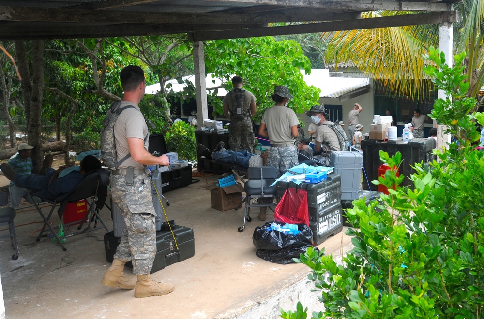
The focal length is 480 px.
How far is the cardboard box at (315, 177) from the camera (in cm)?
526.6
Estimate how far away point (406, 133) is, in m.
7.207
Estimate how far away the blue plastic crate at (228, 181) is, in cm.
687.5
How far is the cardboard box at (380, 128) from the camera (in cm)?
739.1
